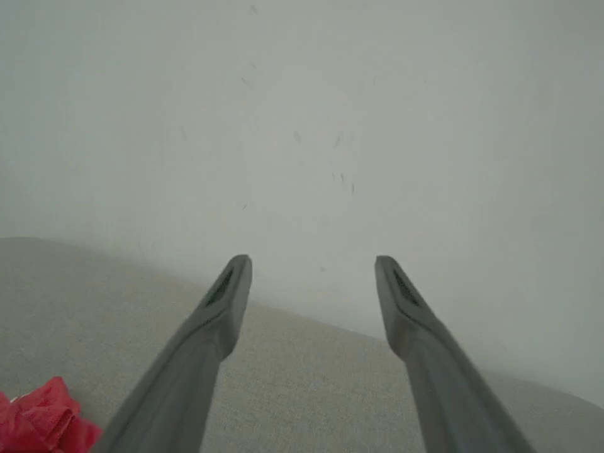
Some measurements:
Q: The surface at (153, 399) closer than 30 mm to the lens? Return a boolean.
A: false
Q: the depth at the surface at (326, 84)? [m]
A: Close to 0.419 m.
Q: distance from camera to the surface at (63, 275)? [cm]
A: Roughly 48.0 cm from the viewpoint.
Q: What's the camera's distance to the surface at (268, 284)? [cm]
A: The camera is 58.9 cm from the surface at (268, 284).
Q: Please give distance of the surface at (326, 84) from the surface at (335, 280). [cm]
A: Close to 31.6 cm.
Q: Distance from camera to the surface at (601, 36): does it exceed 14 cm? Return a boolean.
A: true
